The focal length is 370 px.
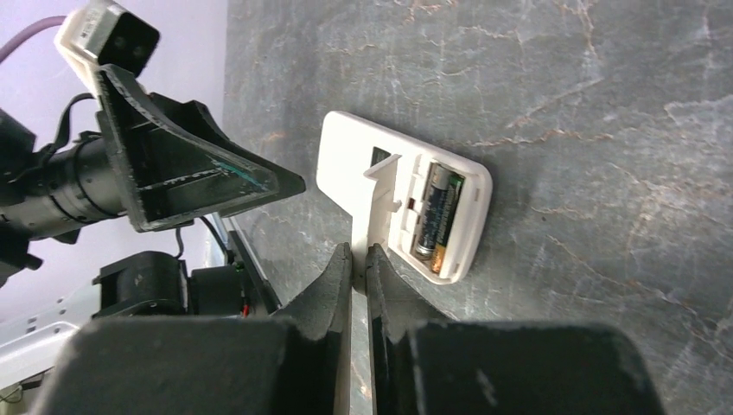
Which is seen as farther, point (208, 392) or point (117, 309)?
point (117, 309)

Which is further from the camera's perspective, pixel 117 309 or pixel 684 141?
pixel 117 309

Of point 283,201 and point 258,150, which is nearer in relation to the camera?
point 283,201

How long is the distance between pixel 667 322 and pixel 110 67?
11.35 inches

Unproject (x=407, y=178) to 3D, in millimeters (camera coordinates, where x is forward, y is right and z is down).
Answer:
(171, 20, -14)

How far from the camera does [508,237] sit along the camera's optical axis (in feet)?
0.480

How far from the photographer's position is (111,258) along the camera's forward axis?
674mm

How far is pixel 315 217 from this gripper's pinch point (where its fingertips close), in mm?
158

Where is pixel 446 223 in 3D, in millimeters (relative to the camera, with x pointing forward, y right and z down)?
(158, 35, 6)

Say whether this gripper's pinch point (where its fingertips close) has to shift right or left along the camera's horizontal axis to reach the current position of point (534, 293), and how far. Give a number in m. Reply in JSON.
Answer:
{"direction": "right", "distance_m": 0.064}

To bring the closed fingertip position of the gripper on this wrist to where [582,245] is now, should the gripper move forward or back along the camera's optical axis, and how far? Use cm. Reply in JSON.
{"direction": "back", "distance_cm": 2.7}

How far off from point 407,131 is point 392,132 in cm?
1.2

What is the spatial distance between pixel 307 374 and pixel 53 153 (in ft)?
1.034

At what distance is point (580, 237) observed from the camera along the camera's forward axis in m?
0.123

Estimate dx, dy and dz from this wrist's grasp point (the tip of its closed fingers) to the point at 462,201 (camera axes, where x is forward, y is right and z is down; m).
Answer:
(0.001, 0.041, -0.020)

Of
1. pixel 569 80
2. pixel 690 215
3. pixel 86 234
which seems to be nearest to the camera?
pixel 690 215

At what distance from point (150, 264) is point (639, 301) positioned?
428mm

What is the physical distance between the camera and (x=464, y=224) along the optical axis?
0.495 feet

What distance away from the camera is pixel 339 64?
25.8 centimetres

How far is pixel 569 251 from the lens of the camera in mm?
126

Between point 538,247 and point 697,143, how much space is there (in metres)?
0.055

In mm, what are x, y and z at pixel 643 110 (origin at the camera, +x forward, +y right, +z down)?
(106, 80, -28)

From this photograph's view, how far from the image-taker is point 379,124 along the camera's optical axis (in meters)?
0.204

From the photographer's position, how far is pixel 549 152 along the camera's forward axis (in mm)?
131

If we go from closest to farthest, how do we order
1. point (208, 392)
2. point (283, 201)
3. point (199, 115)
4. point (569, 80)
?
1. point (208, 392)
2. point (569, 80)
3. point (199, 115)
4. point (283, 201)

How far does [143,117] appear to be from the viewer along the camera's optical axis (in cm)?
23.0

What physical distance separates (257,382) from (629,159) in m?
0.121
